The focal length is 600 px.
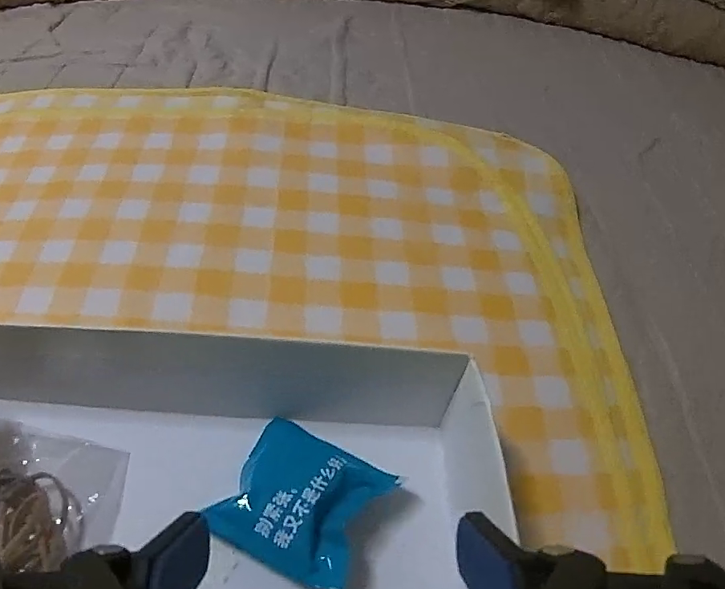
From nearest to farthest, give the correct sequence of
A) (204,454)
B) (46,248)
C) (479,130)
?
(204,454) → (46,248) → (479,130)

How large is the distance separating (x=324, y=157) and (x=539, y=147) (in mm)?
182

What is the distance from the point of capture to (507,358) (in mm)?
302

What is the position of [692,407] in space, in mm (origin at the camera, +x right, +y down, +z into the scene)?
(187, 58, 296)

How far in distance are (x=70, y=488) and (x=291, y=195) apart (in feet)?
0.733

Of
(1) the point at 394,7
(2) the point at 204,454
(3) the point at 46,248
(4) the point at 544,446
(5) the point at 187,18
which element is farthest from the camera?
(1) the point at 394,7

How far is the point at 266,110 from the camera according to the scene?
43.6 cm

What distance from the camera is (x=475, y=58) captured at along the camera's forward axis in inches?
22.85

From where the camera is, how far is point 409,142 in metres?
0.429

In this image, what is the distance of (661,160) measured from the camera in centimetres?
49.4

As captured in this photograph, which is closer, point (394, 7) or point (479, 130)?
point (479, 130)

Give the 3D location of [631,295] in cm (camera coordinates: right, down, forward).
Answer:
(17.2, -0.3, 35.5)

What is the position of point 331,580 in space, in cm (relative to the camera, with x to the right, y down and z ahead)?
(-1.0, 9.9, 19.0)

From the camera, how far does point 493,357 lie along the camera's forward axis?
30.2 cm

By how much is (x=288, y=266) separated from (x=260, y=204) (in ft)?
0.183

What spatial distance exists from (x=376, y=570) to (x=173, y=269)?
190 mm

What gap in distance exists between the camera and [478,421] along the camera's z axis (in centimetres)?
22.3

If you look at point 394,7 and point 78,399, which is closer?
point 78,399

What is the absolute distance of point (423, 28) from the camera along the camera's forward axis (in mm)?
624

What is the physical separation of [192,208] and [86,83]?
21.8 centimetres

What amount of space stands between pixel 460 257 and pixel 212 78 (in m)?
0.273

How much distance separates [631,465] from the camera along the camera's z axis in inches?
10.39

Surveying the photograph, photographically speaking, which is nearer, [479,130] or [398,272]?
[398,272]
